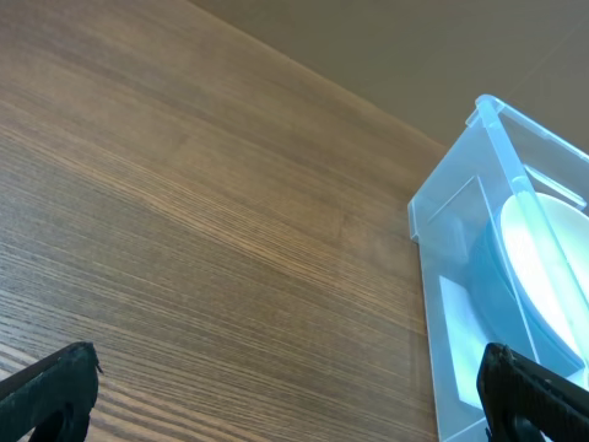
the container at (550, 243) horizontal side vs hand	right
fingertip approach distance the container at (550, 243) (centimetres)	13.4
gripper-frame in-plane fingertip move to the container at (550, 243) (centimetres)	right 15.4 and down 4.3
